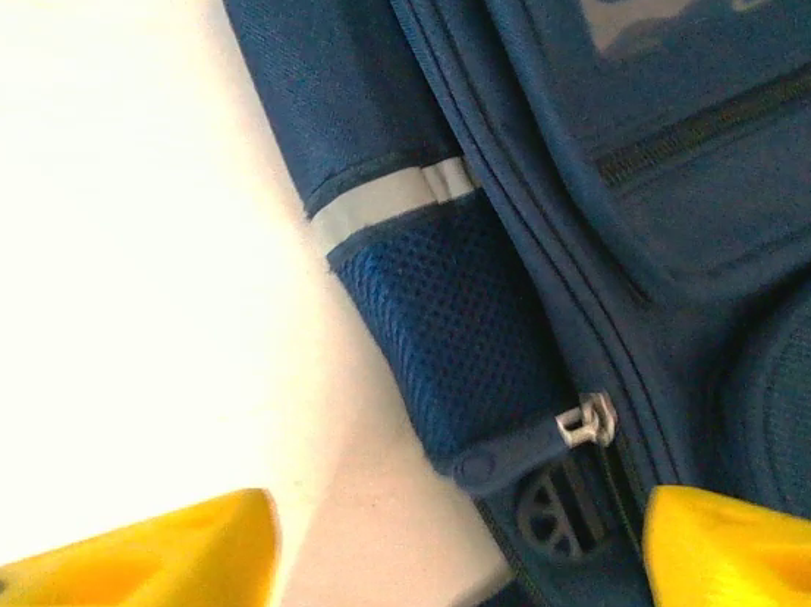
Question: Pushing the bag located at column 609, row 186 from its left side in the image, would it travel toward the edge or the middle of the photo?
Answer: the edge

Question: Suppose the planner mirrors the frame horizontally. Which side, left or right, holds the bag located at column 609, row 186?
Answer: left

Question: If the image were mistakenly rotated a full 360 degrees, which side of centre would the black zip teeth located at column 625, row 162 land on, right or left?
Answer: right

